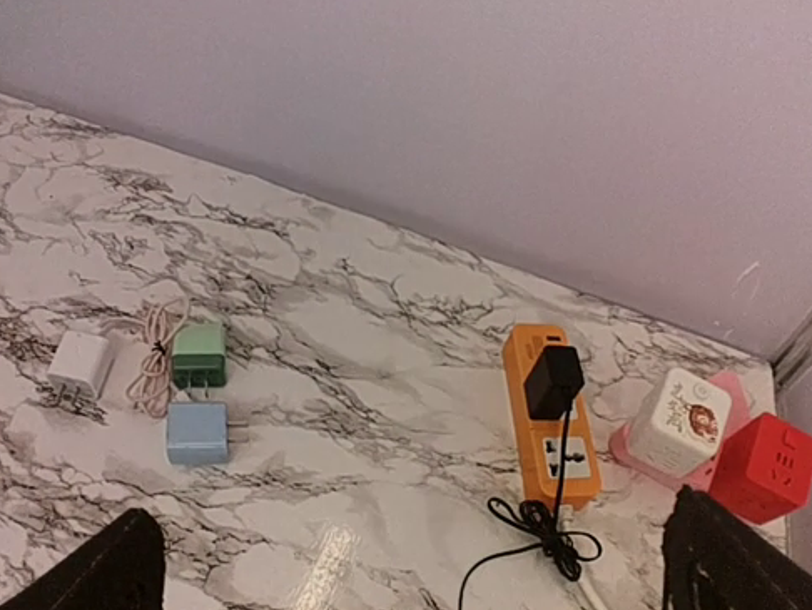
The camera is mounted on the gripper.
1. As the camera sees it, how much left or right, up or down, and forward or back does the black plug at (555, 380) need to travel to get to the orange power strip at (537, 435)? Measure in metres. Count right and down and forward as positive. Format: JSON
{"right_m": -0.008, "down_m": 0.045, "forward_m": 0.016}
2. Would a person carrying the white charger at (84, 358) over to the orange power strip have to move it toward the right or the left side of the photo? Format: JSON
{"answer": "right"}
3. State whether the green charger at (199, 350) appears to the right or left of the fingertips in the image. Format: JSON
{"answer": "left"}
